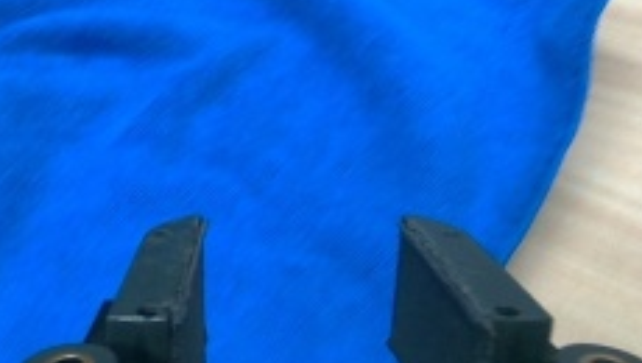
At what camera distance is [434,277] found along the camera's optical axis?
0.087 metres

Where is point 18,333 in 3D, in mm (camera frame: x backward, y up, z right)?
(-165, -44, -88)

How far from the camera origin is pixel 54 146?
210mm

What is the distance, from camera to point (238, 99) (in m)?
0.225

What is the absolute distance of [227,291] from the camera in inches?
6.90

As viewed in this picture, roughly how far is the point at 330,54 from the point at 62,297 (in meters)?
0.131

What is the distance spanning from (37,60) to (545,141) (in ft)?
0.637

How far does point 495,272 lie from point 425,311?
0.012 metres

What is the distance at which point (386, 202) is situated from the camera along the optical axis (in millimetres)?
195

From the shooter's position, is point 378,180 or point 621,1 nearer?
point 378,180

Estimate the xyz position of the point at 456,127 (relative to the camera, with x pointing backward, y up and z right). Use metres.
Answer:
(-0.211, 0.018, 0.044)

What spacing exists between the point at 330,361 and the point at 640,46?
0.564ft

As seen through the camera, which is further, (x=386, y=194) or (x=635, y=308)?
(x=386, y=194)

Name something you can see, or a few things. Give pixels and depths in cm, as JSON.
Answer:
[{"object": "cloth", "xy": [121, 113], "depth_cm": 22.0}]

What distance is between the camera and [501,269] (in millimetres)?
86

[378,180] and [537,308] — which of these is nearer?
[537,308]

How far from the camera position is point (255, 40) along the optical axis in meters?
0.242

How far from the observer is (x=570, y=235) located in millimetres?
189
